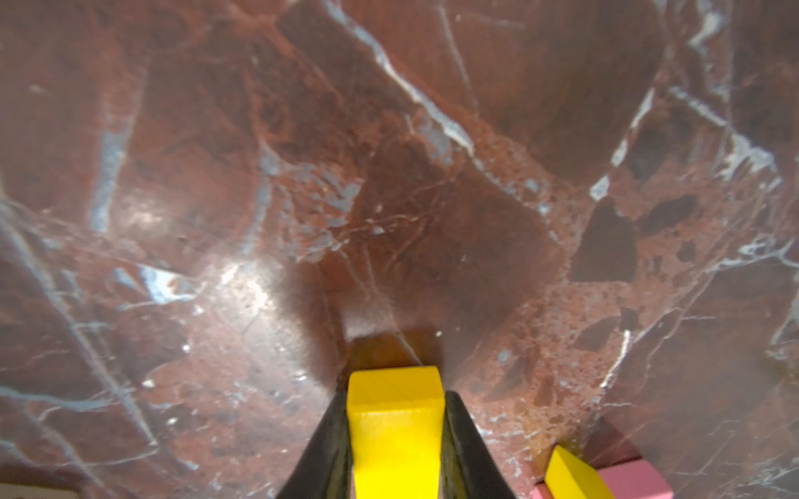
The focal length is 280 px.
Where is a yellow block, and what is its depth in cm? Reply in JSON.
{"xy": [395, 399], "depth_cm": 8.2}
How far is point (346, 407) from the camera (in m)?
0.085
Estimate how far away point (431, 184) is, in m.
0.072
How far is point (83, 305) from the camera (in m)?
0.071
